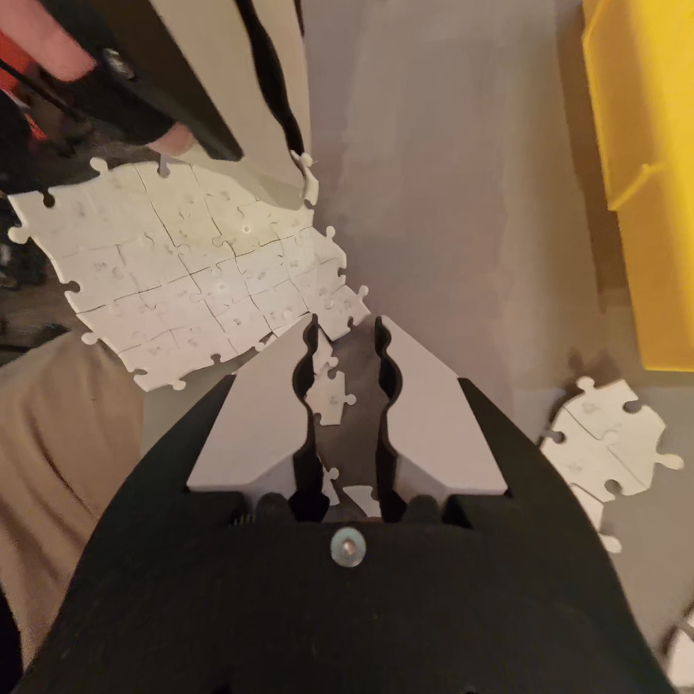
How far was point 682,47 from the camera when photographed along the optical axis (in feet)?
0.297

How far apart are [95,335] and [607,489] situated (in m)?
0.232

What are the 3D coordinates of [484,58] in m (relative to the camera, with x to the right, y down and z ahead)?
(0.077, -0.161, 0.163)

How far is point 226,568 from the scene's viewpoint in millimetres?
47

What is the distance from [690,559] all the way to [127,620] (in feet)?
0.598

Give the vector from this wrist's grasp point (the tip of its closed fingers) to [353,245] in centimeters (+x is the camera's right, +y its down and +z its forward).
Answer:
(0.3, -4.5, 1.9)

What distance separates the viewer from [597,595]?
0.048 meters

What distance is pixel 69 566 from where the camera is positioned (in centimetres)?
24.9

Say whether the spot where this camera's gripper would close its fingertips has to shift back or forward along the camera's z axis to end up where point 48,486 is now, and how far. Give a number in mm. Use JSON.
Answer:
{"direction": "forward", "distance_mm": 101}

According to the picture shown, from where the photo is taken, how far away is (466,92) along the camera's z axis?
16.3 centimetres

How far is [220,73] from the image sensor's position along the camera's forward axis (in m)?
0.085

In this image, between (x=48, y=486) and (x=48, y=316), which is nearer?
(x=48, y=486)

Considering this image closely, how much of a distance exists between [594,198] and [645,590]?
0.167 meters

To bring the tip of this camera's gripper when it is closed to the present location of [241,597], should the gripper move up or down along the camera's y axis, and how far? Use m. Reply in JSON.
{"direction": "down", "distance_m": 0.053}

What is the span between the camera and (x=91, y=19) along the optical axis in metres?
0.060

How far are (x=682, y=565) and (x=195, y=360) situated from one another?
228 mm

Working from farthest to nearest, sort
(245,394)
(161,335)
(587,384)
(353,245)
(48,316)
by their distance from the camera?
1. (48,316)
2. (353,245)
3. (161,335)
4. (587,384)
5. (245,394)

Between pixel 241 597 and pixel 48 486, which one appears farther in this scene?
pixel 48 486

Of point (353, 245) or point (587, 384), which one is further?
point (353, 245)

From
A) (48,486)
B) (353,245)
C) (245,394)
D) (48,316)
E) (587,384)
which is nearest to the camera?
(245,394)

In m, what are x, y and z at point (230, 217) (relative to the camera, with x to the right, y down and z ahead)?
(-0.063, -0.071, 0.158)

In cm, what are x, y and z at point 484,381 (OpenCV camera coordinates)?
(6.7, 1.7, 14.2)

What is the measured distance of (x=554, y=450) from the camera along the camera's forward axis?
127 mm

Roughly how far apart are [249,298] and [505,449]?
147mm

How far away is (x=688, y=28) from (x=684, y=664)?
216mm

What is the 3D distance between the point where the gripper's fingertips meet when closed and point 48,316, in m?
1.762

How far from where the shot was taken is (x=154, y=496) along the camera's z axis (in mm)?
60
